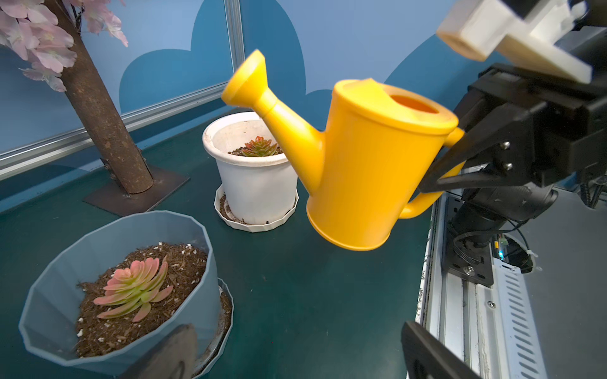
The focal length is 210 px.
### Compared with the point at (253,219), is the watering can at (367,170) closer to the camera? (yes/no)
yes

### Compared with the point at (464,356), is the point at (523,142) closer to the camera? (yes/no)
yes

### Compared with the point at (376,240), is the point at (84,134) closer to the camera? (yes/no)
no

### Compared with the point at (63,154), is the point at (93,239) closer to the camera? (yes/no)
yes

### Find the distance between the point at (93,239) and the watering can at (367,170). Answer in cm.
26.4 cm

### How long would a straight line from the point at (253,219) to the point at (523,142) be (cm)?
33.6 cm

